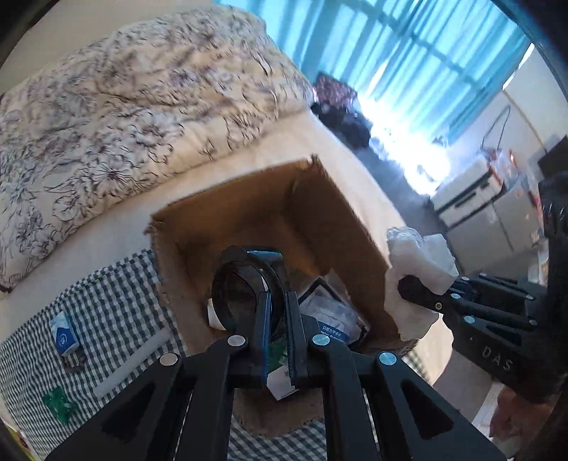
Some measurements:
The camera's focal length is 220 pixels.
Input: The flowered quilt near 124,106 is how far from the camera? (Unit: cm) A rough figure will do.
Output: 33 cm
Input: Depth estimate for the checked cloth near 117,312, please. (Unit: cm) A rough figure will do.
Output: 28 cm
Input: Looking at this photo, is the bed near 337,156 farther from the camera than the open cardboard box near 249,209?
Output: yes
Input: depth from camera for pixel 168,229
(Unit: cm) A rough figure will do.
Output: 24 cm
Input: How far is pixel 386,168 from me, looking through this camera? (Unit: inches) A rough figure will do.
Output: 58 in
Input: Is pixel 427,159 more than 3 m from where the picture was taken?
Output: no
